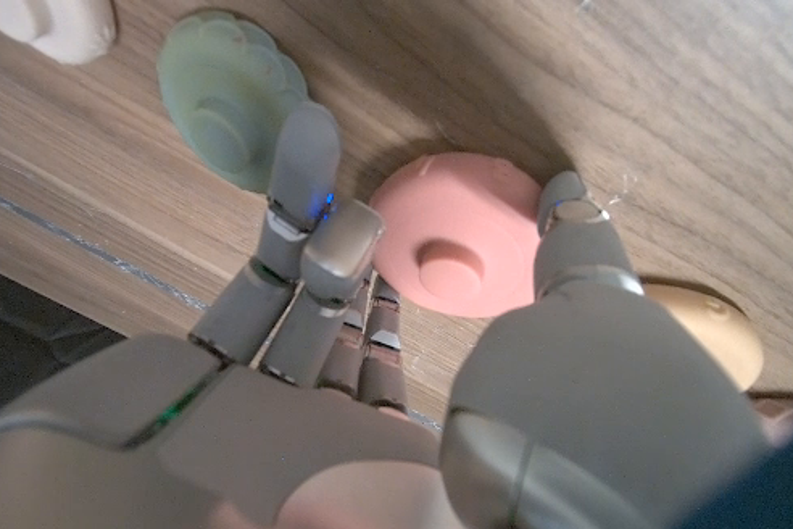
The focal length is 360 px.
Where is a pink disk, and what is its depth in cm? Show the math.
Location: (453, 204)
Opposite edges: (455, 154), (455, 315)
Span in pixels = 315 − 154 = 161 px
True span ≈ 5.8 cm
Depth = focal length × true span / span in pixels = 360 × 5.8 / 161 = 13.0 cm
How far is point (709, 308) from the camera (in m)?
0.140
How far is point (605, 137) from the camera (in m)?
0.115
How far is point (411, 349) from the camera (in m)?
0.265
